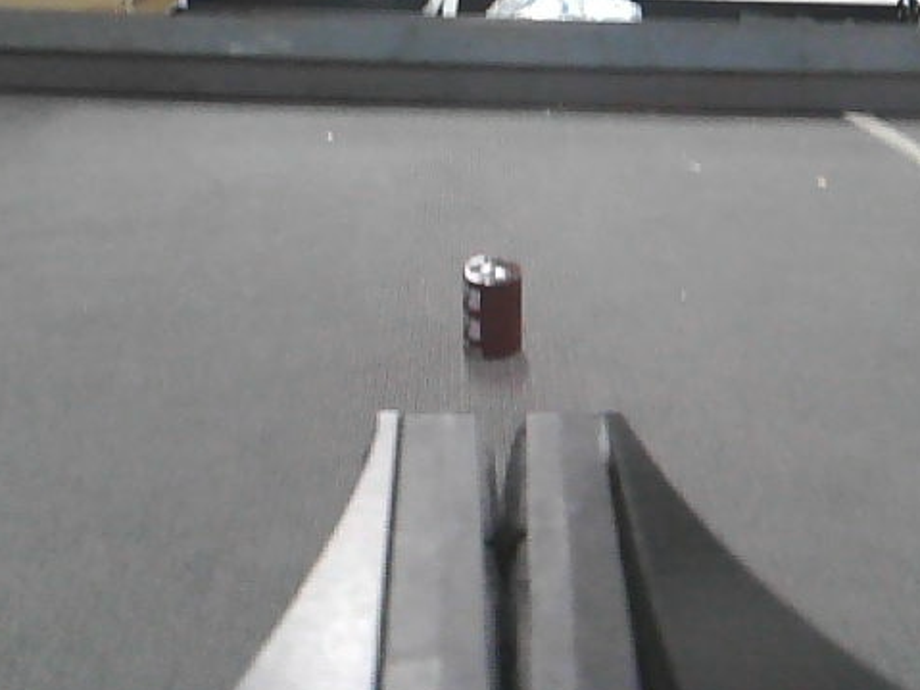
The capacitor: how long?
48 mm
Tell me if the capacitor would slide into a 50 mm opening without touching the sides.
yes
